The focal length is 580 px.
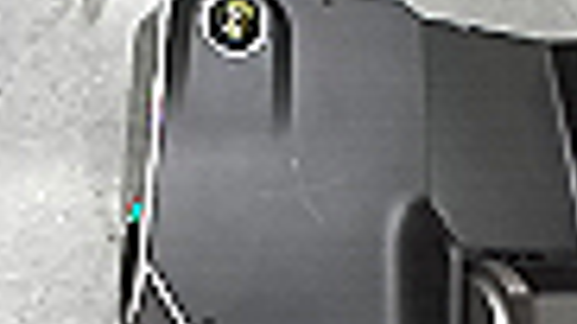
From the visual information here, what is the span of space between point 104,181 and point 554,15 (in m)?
0.749

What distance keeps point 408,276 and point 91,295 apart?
0.434 metres

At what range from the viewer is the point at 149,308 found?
43.2 cm

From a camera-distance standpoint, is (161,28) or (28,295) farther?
(28,295)

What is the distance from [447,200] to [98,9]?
0.506 m

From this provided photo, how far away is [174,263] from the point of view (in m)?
0.434

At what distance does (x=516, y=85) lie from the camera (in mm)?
591

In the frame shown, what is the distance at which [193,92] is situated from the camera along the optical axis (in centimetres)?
46.2

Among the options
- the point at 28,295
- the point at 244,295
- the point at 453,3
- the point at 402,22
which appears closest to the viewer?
the point at 244,295

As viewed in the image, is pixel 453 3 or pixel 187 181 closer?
pixel 187 181

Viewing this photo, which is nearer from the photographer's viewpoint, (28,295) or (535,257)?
(535,257)

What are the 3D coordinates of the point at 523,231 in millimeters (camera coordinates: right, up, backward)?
(224, -67, -526)

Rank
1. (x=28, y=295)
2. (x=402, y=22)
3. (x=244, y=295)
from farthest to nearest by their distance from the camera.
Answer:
1. (x=28, y=295)
2. (x=402, y=22)
3. (x=244, y=295)

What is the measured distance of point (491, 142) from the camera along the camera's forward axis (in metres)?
0.553

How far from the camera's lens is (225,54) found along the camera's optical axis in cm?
46.9

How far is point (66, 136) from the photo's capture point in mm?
738

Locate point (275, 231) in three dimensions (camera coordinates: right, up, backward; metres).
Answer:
(-0.009, -0.054, -0.448)

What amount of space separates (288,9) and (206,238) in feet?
0.676

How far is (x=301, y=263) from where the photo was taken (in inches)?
17.51

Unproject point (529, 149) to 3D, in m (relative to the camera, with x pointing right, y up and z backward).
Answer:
(0.246, 0.013, -0.562)

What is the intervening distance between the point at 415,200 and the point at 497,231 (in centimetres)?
10.4

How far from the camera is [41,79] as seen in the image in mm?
740

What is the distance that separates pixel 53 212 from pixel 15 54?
0.639ft
